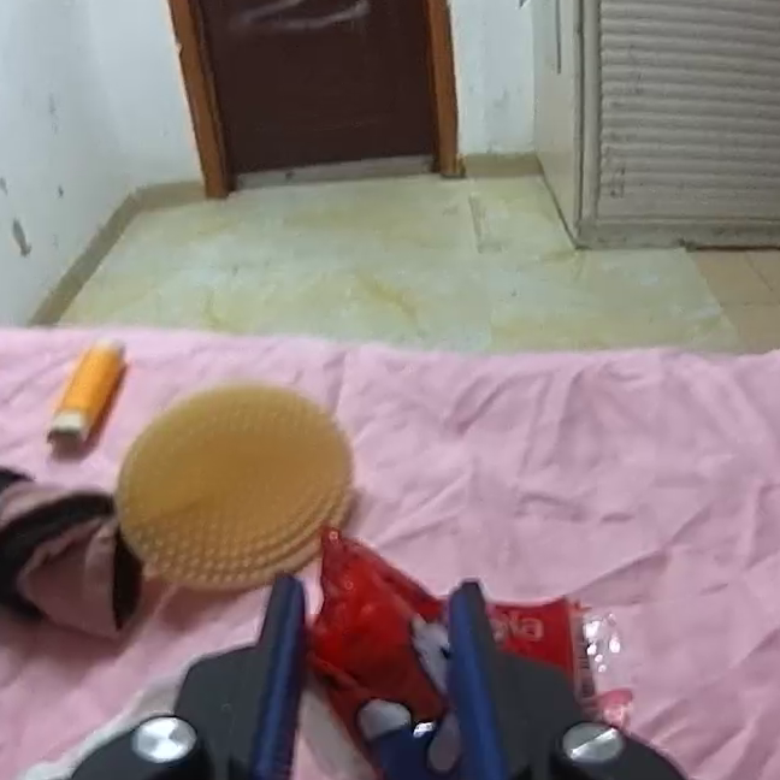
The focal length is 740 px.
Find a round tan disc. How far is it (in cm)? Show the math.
Position in the image: (237, 477)
Endpoints: (118, 487), (350, 487)
Size in the image = 350 - 118 = 232 px
True size ≈ 7.4 cm
Depth = focal length × true size / size in the image = 740 × 7.4 / 232 = 23.6 cm
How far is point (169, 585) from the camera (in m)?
0.22
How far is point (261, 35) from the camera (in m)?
2.21
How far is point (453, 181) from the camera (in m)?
2.41
